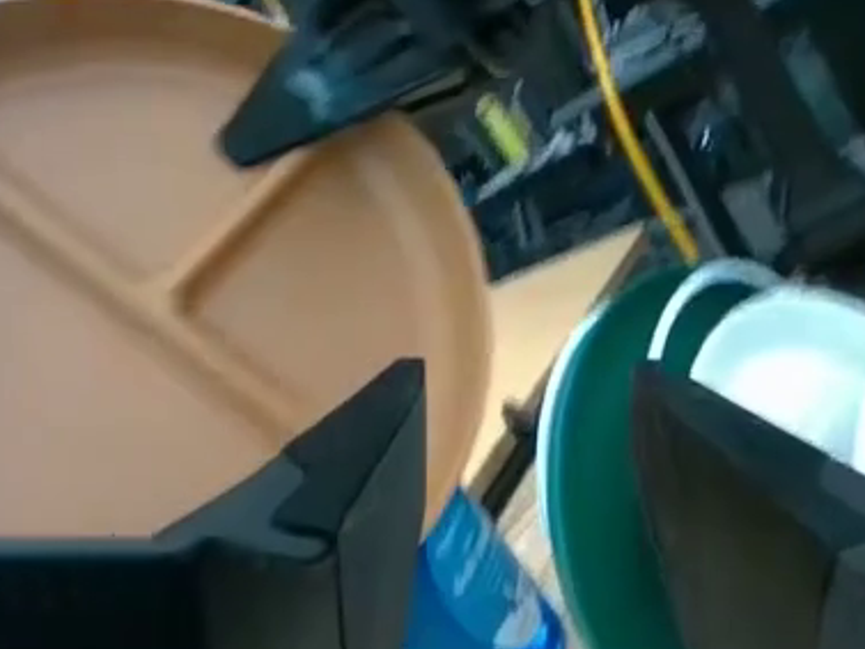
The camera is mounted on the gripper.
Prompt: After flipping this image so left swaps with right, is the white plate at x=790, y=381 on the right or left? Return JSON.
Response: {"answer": "left"}

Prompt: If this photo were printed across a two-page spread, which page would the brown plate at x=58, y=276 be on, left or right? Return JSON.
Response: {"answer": "left"}

